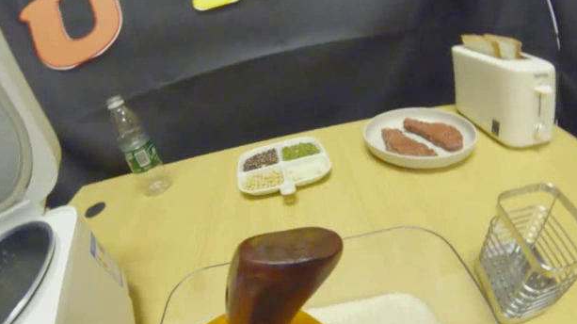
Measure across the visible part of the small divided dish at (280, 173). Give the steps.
True size ≈ 16.5 cm
Opposite edges: (237, 178), (328, 158)
Apparent size = √((328 − 237)² + (178 − 158)²) = 93 px
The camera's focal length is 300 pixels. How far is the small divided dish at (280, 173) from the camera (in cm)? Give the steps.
Distance from the camera = focal length × true size / apparent size = 300 × 16.5 / 93 = 53.2 cm
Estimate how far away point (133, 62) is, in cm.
63.5
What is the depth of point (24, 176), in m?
0.278
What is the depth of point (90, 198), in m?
0.691
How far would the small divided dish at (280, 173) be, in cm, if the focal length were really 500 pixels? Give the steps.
Distance from the camera = focal length × true size / apparent size = 500 × 16.5 / 93 = 88.7 cm
